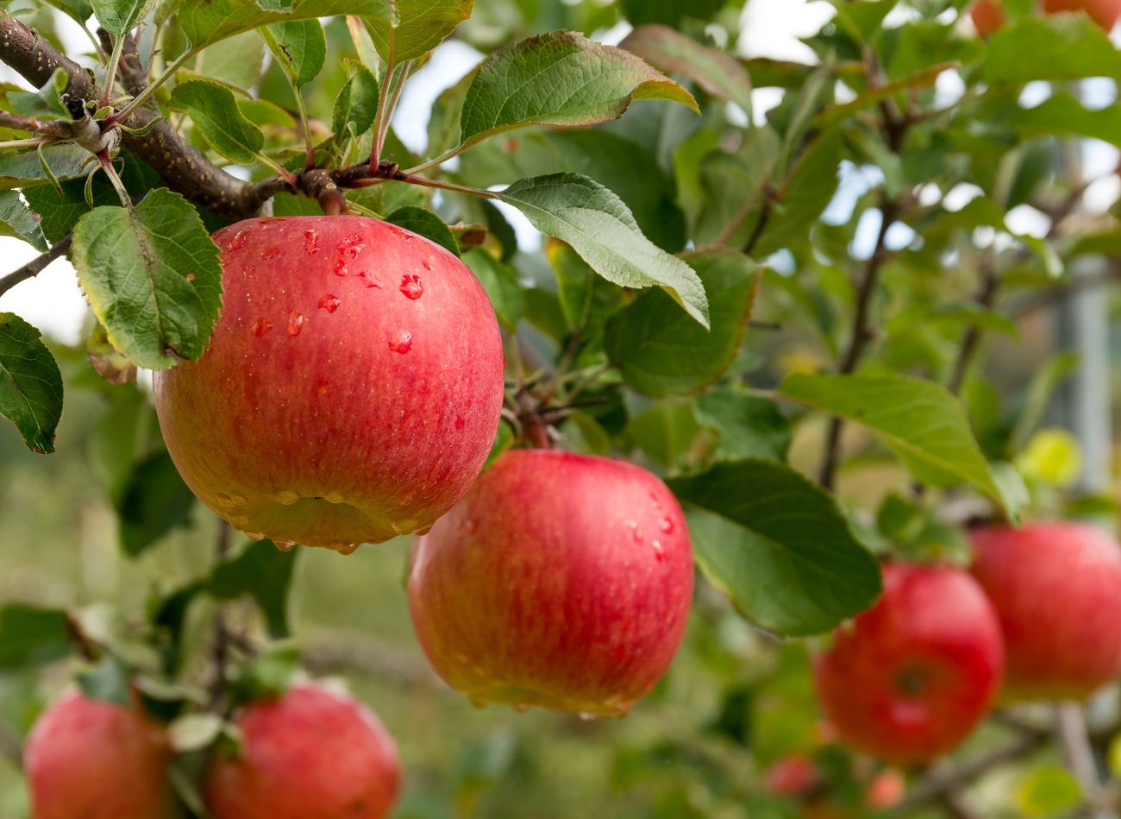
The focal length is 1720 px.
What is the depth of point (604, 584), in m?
0.468
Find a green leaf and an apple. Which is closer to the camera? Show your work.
Green leaf: at (907, 425), depth ≈ 52.7 cm
Apple: at (336, 381), depth ≈ 40.1 cm
Depths: 40.1 < 52.7
Closer: apple
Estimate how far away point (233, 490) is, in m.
0.414
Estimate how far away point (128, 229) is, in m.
0.400
